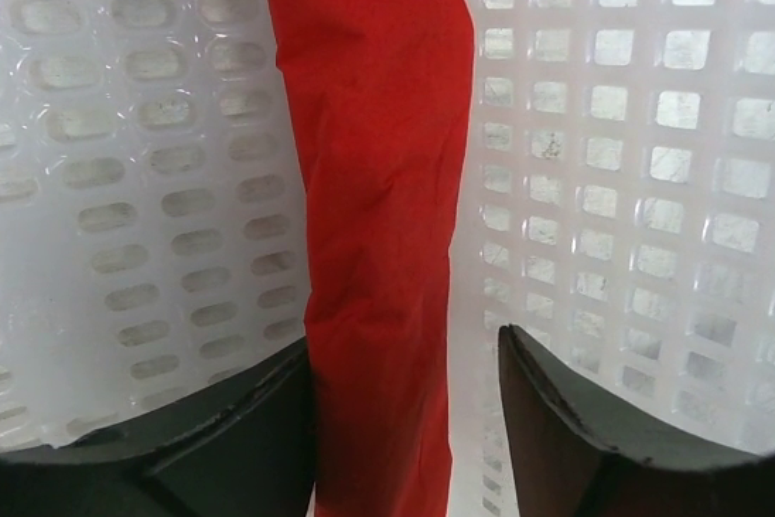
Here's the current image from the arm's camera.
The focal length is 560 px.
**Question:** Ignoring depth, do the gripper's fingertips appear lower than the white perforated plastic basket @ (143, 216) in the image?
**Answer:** yes

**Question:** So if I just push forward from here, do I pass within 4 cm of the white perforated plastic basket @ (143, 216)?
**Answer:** no

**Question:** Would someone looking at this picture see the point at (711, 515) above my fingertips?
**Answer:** no

